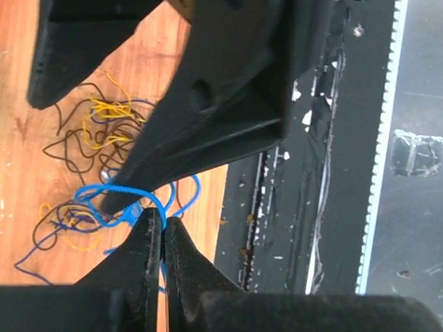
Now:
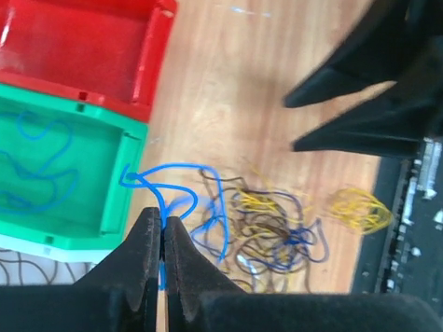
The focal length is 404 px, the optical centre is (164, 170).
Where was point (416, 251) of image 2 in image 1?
[286, 155]
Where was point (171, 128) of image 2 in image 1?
[18, 39]
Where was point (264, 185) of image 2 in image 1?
[124, 95]
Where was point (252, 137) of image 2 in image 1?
hidden
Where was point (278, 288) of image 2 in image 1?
[147, 203]
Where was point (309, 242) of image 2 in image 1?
hidden
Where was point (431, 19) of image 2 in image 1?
out of view
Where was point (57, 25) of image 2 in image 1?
out of view
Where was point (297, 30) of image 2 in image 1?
out of view
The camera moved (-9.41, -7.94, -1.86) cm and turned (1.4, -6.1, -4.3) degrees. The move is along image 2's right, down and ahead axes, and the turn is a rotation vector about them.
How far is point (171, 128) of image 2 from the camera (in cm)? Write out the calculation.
In image 1: (18, 39)
Lens distortion: small
Without the rotation = (18, 39) rotated by (-1.4, 6.1, 4.3) degrees = (75, 45)
Shift in x = 75 - 171 = -96 px
Pixels from centre = 75 - 164 = -89 px
Depth = (focal length × move right - pixels from centre × move ahead) / shift = (404 × (-9.41) - (-89) × (-1.86)) / (-96) = (-3801.64 - 165.54) / (-96) = -3967.18 / (-96) = 41.3 cm
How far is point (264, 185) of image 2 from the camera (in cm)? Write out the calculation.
In image 1: (124, 95)
Lens distortion: small
Without the rotation = (124, 95) rotated by (-1.4, 6.1, 4.3) degrees = (172, 104)
Shift in x = 172 - 264 = -92 px
Pixels from centre = 172 - 164 = 8 px
Depth = (focal length × move right - pixels from centre × move ahead) / shift = (404 × (-9.41) - 8 × (-1.86)) / (-92) = (-3801.64 - (-14.88)) / (-92) = -3786.76 / (-92) = 41.2 cm
